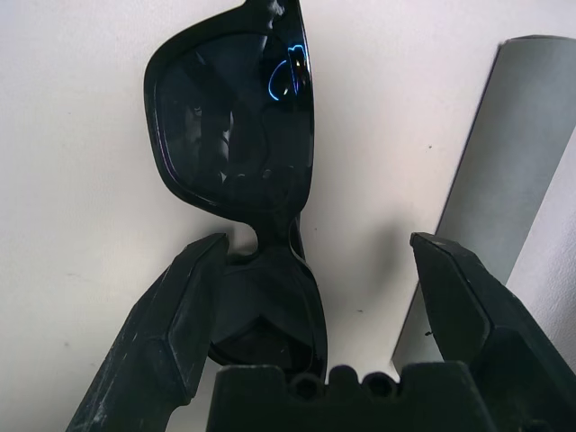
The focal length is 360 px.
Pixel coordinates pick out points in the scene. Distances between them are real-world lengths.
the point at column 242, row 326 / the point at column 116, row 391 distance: 69 millimeters
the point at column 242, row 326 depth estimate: 129 millimeters
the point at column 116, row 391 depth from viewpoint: 63 millimeters
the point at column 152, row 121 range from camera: 106 millimeters
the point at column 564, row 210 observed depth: 163 millimeters
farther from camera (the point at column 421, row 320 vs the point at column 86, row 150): the point at column 421, row 320
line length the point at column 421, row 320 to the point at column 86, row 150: 149 millimeters
